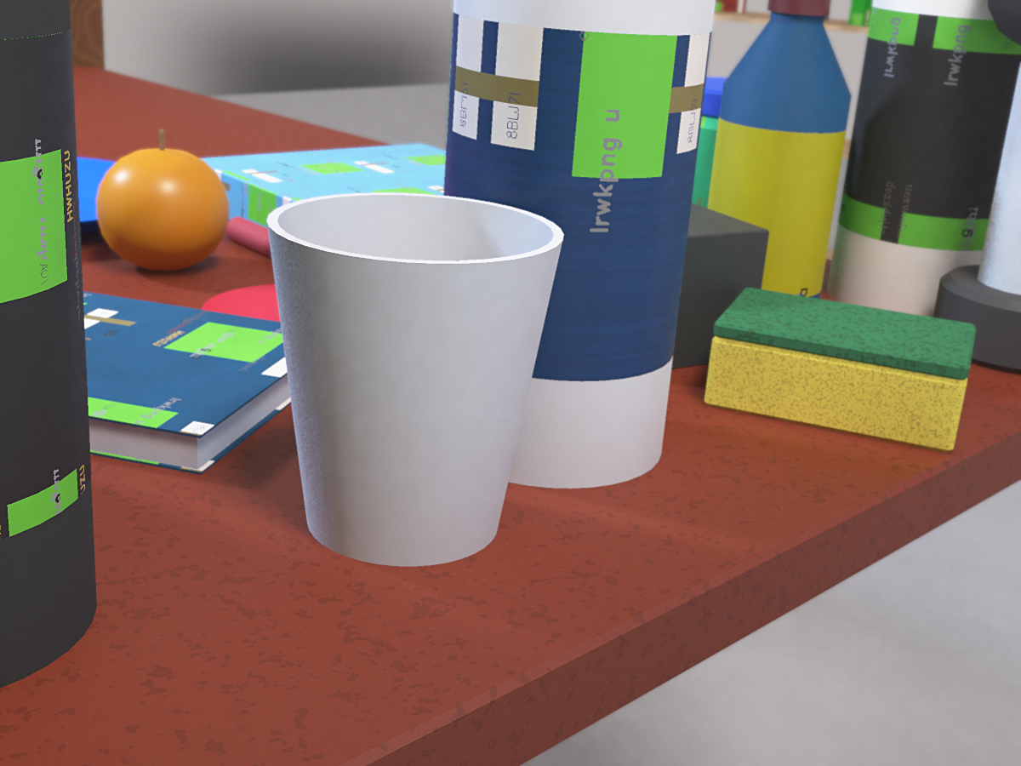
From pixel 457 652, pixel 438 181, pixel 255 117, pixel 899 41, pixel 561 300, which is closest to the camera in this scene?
pixel 457 652

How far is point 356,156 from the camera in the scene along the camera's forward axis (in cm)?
84.9

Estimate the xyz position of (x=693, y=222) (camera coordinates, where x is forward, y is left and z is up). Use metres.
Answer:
(0.584, -0.083, 0.073)

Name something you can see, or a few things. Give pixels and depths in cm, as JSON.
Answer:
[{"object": "cup", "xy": [408, 363], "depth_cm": 35.8}, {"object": "sponge", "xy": [841, 368], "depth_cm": 51.2}]

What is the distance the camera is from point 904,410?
1.665 feet

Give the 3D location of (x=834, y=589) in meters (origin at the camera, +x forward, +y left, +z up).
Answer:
(1.786, -0.449, -0.286)

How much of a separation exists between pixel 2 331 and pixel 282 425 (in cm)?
20.0

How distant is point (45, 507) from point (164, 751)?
6.7 centimetres

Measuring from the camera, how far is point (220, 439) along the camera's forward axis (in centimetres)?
45.7

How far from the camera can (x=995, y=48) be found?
24.84 inches

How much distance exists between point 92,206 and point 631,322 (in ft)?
1.498

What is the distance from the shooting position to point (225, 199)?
2.187 ft

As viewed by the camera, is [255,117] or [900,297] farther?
[255,117]

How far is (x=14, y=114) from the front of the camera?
0.920ft

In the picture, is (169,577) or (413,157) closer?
(169,577)

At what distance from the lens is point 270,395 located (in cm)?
49.3

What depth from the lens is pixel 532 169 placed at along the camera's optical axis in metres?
0.415

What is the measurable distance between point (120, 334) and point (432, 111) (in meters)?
5.303
